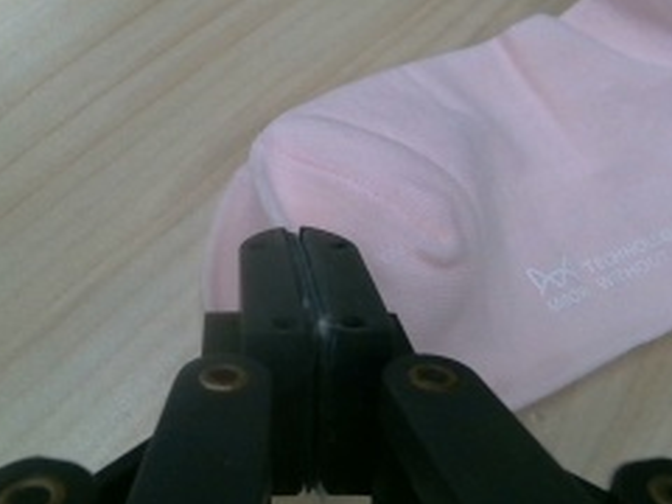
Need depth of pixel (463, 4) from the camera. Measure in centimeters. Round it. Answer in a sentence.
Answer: The depth of pixel (463, 4) is 18 centimeters.
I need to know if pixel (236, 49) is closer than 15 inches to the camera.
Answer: Yes
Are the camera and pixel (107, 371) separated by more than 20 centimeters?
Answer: No
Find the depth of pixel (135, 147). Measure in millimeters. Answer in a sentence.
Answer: In this image, the depth of pixel (135, 147) is roughly 145 millimeters.
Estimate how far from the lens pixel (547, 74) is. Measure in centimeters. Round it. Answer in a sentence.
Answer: In this image, the depth of pixel (547, 74) is roughly 16 centimeters.
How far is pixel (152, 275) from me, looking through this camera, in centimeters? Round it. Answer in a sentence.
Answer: In camera coordinates, pixel (152, 275) has a depth of 13 centimeters.
